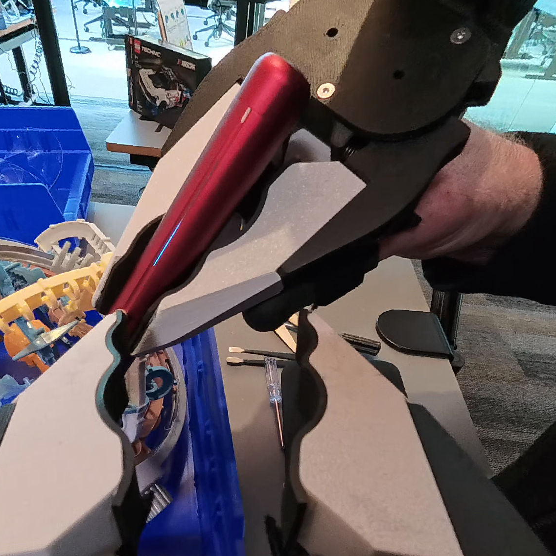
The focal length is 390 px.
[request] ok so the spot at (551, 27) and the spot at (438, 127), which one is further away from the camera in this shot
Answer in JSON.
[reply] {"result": "spot at (551, 27)"}
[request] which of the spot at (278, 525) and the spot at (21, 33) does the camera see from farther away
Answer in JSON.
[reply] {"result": "spot at (21, 33)"}
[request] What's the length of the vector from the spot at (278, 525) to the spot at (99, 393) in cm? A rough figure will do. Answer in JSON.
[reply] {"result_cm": 22}
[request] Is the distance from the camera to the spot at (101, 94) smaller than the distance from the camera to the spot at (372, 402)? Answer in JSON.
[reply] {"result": false}
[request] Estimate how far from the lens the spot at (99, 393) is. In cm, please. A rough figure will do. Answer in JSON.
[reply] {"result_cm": 8}
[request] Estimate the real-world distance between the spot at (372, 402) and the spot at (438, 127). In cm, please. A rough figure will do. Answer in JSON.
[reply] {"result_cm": 10}
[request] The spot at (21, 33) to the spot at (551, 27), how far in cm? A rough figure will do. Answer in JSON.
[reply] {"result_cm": 402}
